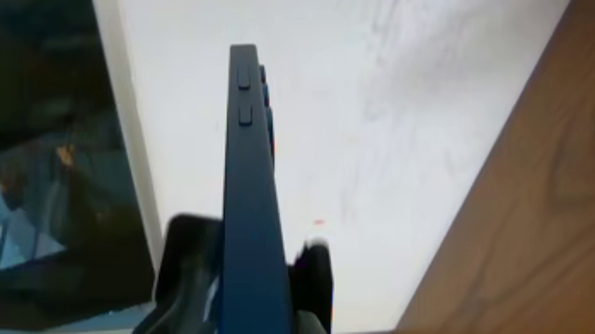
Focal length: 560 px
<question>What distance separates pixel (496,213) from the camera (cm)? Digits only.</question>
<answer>57.9</answer>
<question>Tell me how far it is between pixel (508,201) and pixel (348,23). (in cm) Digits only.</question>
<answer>25.3</answer>
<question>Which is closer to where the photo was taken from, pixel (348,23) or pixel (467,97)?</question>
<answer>pixel (348,23)</answer>
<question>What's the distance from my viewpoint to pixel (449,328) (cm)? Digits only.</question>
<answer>70.9</answer>
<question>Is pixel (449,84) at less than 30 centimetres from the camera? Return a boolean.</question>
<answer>False</answer>
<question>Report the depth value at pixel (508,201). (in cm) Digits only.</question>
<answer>55.6</answer>
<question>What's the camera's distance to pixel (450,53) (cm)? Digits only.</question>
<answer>46.8</answer>
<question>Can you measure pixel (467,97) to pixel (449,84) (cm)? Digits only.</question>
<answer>2.9</answer>
